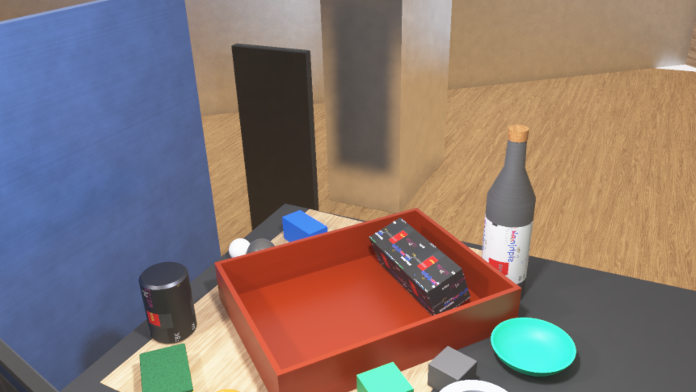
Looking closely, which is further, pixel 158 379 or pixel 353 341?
pixel 353 341

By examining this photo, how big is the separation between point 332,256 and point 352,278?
57 millimetres

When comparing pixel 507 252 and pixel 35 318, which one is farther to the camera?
pixel 35 318

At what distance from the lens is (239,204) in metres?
2.881

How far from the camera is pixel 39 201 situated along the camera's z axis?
3.415ft

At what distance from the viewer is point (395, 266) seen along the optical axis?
104.1 centimetres

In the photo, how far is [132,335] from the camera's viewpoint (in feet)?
3.231

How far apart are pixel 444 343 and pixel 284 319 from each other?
26.3cm

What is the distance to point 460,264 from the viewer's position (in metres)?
1.073

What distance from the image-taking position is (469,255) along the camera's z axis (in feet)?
3.414

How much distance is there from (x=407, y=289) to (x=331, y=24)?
1.695m

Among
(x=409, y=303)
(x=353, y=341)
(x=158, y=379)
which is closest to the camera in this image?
(x=158, y=379)

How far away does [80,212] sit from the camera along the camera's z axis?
1.126 metres

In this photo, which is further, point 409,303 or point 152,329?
point 409,303

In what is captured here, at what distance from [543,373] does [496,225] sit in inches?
9.31

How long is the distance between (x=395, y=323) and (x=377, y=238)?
16.9cm

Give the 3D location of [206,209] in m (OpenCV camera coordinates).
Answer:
(-0.340, 0.033, 1.472)

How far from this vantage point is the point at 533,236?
2.561 m

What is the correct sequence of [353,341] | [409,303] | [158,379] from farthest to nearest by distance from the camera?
[409,303], [353,341], [158,379]

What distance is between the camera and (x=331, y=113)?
105.80 inches

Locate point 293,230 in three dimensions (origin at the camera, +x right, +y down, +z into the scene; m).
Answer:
(-0.107, 0.068, 1.198)

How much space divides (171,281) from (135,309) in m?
0.444

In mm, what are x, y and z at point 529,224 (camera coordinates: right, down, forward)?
(286, 45, 967)
